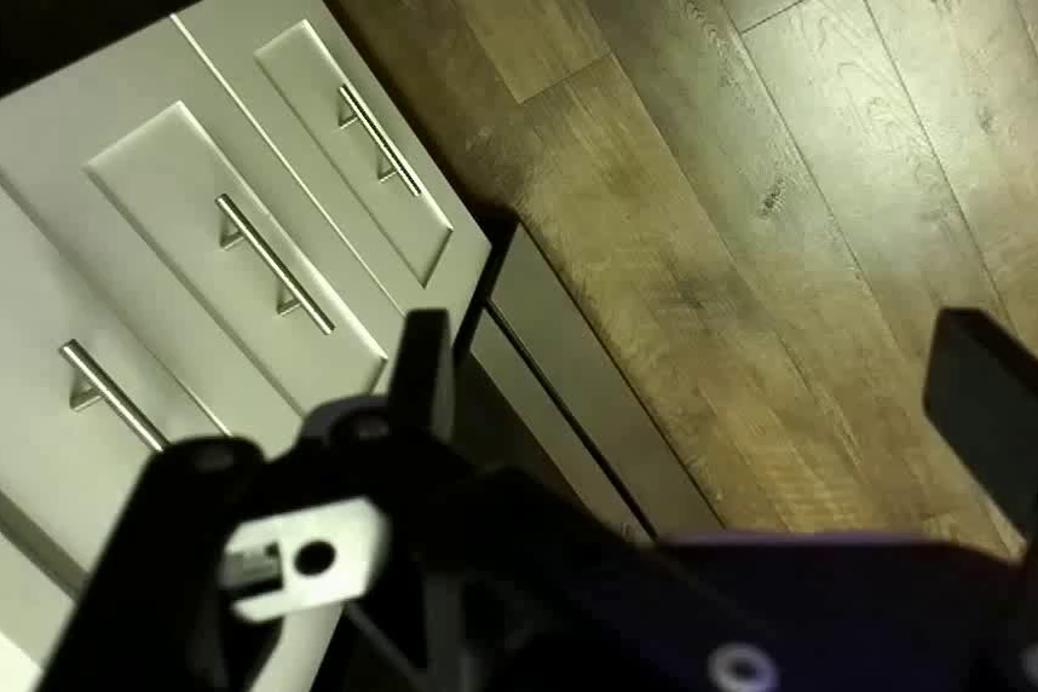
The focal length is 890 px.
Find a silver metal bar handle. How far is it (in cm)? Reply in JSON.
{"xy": [349, 96], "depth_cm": 108.0}
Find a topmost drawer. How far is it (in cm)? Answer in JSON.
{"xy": [263, 29], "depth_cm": 97.9}
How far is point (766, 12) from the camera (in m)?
1.160
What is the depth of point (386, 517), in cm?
10.1
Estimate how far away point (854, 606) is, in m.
0.088
